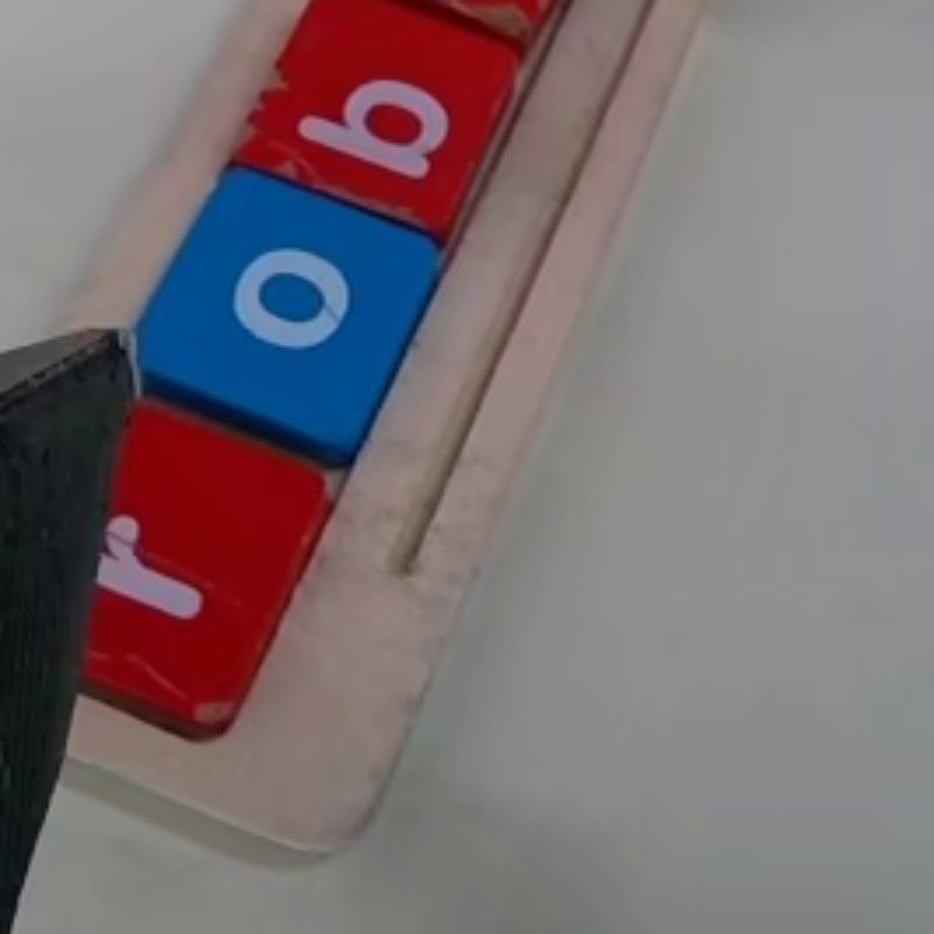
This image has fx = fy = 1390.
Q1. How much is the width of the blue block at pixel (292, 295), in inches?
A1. 1.2in

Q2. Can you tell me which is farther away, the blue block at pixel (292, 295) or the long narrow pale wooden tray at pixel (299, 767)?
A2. the blue block

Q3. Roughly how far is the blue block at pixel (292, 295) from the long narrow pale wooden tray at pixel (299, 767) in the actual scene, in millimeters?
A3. 56mm

